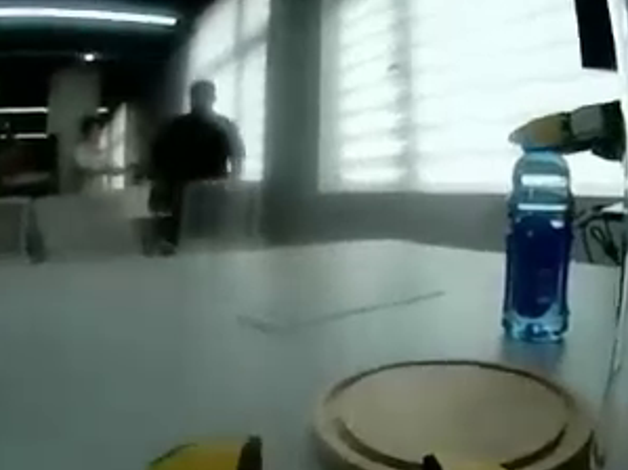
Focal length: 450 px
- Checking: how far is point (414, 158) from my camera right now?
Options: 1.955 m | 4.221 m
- 1.955 m
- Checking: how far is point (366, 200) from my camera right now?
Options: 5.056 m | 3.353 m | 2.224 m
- 2.224 m
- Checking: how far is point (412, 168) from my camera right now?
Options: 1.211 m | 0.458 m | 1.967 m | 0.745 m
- 1.967 m
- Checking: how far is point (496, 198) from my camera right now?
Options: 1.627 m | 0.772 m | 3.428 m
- 1.627 m
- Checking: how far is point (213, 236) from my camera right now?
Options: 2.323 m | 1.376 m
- 2.323 m
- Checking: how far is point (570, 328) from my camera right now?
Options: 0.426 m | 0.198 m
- 0.426 m
